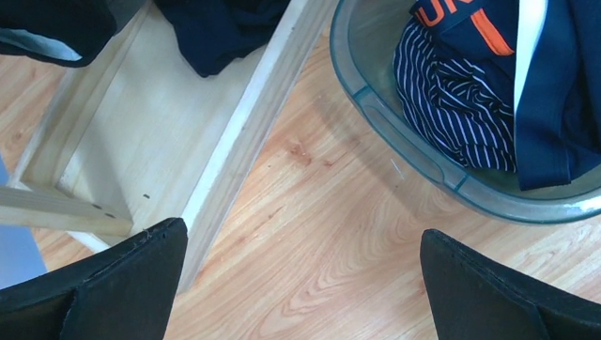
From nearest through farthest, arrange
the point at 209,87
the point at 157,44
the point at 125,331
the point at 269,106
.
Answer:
the point at 125,331 → the point at 269,106 → the point at 209,87 → the point at 157,44

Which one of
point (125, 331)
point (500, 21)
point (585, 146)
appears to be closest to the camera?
point (125, 331)

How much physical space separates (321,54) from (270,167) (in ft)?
0.414

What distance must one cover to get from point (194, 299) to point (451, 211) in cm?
26.1

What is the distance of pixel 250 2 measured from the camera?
38.8cm

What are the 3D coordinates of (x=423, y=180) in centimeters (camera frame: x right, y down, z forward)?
(11.0, 1.0, 36.0)

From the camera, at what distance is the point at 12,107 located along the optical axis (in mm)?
547

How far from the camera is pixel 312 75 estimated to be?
1.366 ft

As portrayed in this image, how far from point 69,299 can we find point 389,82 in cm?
35.4

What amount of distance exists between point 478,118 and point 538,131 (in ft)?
0.170

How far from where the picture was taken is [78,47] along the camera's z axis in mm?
248

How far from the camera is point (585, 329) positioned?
2.39 inches

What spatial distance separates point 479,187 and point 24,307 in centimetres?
26.1

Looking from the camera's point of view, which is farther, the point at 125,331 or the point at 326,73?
the point at 326,73

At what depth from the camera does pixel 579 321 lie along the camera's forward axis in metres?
0.064

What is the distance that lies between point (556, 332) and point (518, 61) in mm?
248

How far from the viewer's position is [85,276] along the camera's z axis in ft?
0.294

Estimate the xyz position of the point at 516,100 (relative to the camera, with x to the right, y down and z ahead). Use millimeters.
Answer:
(150, -49, 280)

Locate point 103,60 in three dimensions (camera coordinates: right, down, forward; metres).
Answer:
(-0.232, -0.129, 0.480)

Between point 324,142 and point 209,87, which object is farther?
point 209,87

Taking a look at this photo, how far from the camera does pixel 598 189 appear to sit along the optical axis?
24.6 centimetres

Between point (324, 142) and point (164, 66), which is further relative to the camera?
point (164, 66)

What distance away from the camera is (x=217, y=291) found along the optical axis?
40.0 centimetres
